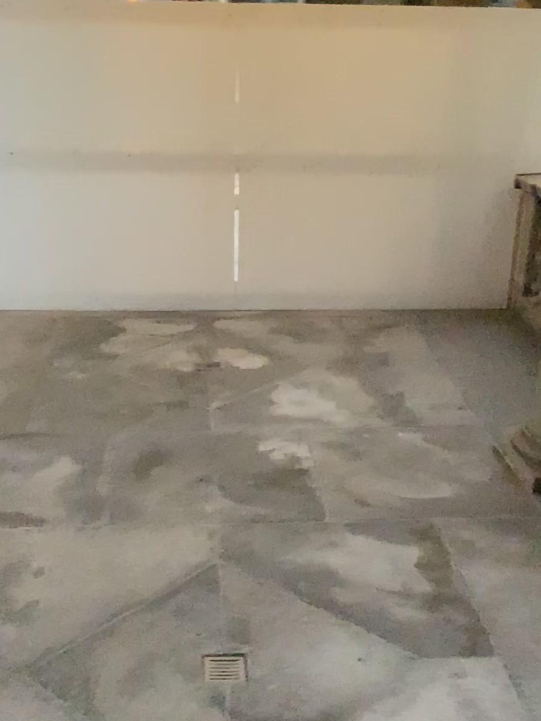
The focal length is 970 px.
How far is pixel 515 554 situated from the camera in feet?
13.4

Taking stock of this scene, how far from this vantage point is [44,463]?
4813 millimetres

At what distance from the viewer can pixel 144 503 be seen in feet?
14.6

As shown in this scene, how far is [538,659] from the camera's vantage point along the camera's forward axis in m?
3.41

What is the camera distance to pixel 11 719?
10.1 feet

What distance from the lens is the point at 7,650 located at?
3.40 meters

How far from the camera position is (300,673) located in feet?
10.9

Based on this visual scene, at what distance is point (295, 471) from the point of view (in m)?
4.79

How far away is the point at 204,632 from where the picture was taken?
354cm

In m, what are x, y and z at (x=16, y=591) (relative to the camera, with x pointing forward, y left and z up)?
(3.75, 0.99, -0.90)

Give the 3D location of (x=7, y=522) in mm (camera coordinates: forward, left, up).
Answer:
(4259, 1157, -713)
